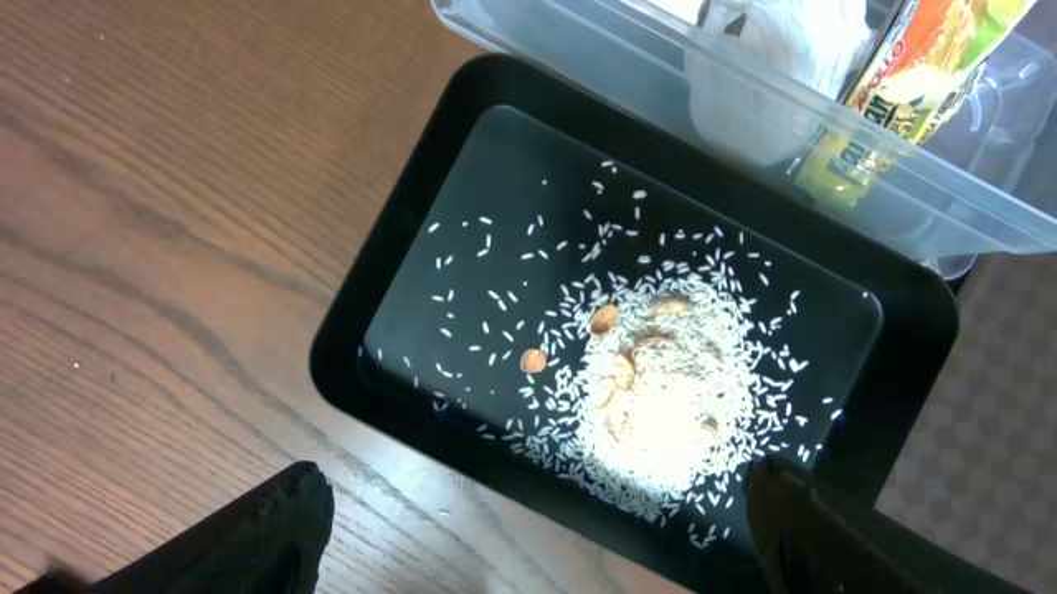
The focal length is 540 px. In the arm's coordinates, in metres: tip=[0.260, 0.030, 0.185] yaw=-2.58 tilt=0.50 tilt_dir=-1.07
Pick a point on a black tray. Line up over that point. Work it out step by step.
Black tray: pixel (871, 327)
Where the gripper would land: (518, 376)
Gap right in the image ≈ 0.192 m
Gap up in the image ≈ 0.027 m
Image right, in the arm's axes = (cos(yaw), sin(yaw)) = (cos(-2.58), sin(-2.58)) = (-0.846, -0.533)
Image up, in the arm's axes = (-sin(yaw), cos(yaw)) = (0.533, -0.846)
Move = gap right × image right + gap up × image up = 0.192 × (-0.846, -0.533) + 0.027 × (0.533, -0.846) = (-0.148, -0.125) m
Goal = tip + move = (0.260, 0.030) + (-0.148, -0.125) = (0.112, -0.095) m
Length of the move = √((-0.148)² + (-0.125)²) = 0.194 m
Already lined up (within 0.02 m)? 0.194 ≥ 0.02, so no
